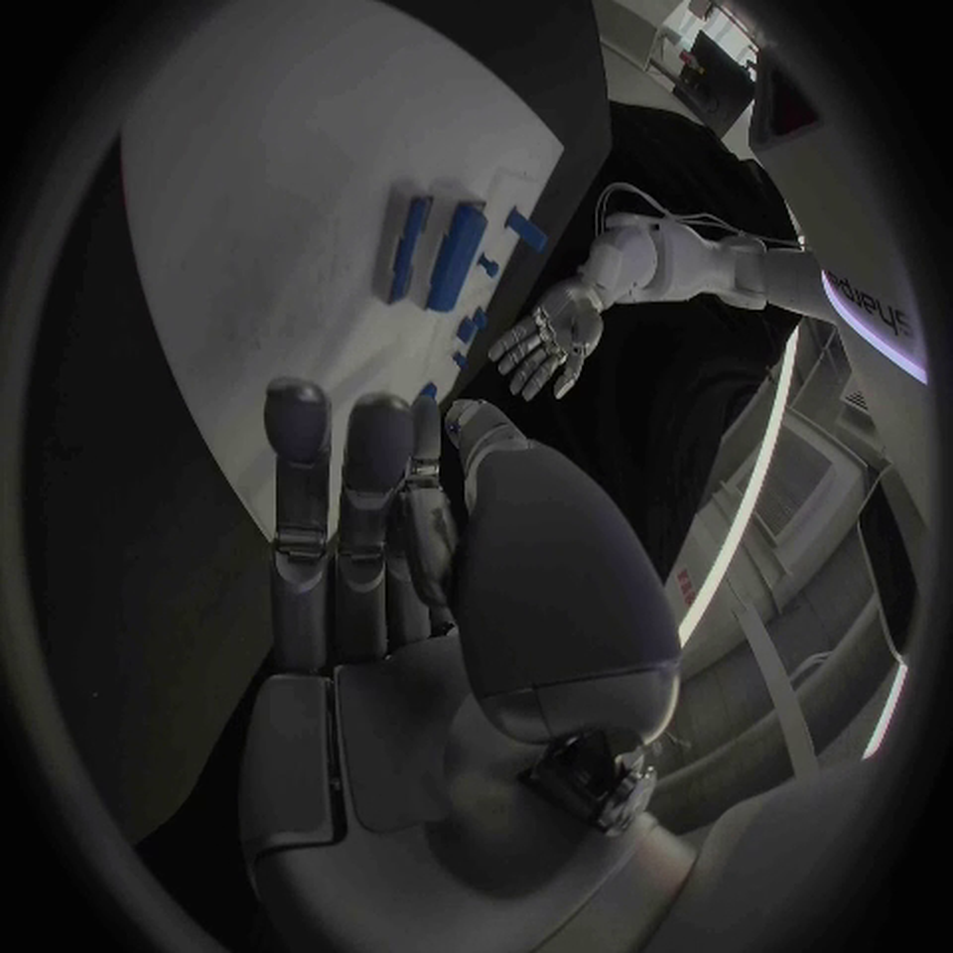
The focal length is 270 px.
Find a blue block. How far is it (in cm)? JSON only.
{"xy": [467, 227], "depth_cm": 13.4}
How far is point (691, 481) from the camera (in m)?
1.051
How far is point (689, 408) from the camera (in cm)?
97.7
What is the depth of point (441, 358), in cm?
33.3
